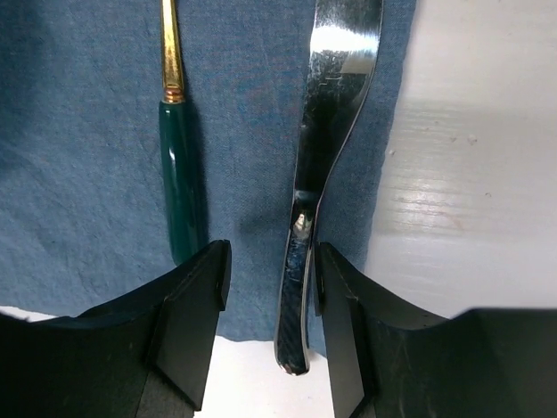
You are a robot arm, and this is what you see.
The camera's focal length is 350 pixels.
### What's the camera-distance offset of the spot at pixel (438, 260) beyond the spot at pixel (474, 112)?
32 mm.

